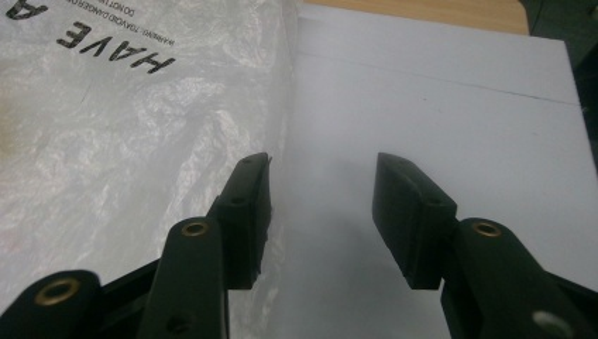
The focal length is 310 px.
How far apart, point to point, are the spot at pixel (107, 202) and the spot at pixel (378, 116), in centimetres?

roughly 12.7 cm

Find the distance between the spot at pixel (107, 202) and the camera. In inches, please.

roughly 4.9 in

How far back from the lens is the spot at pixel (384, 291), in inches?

roughly 4.3 in

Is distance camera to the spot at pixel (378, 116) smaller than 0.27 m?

yes

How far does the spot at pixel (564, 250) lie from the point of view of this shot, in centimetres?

roughly 11.9 cm

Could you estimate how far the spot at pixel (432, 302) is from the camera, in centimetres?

roughly 10.8 cm

